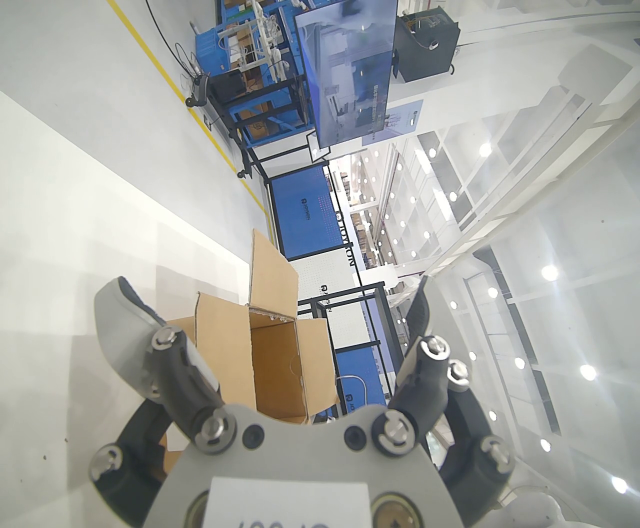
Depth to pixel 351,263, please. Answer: 3.50 m
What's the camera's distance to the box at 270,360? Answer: 0.60 m
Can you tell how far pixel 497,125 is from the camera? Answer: 3.98 m
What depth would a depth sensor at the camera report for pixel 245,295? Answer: 0.72 m
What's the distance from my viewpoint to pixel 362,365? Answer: 3.03 m
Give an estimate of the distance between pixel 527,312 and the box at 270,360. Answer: 5.65 m
